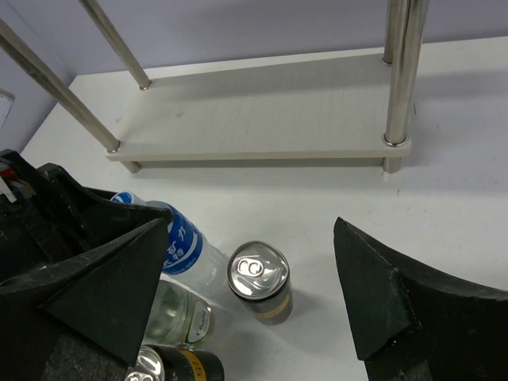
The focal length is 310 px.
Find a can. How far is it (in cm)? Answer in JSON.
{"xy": [258, 267], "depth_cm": 27.8}
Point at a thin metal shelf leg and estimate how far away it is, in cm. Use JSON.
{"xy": [415, 35], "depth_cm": 28.1}
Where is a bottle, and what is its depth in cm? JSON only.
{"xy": [182, 319], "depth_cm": 32.5}
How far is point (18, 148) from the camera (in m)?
0.750
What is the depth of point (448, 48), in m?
0.556
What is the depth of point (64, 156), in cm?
68.7
